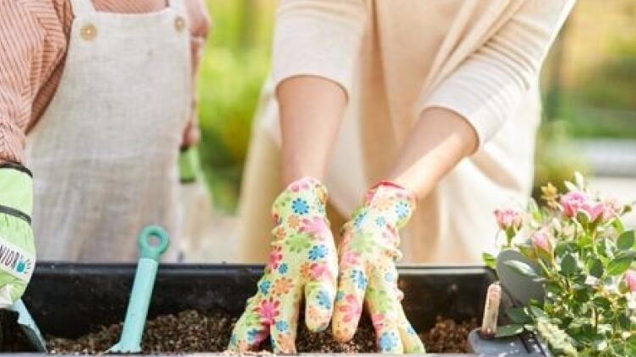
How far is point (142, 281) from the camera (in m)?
1.354
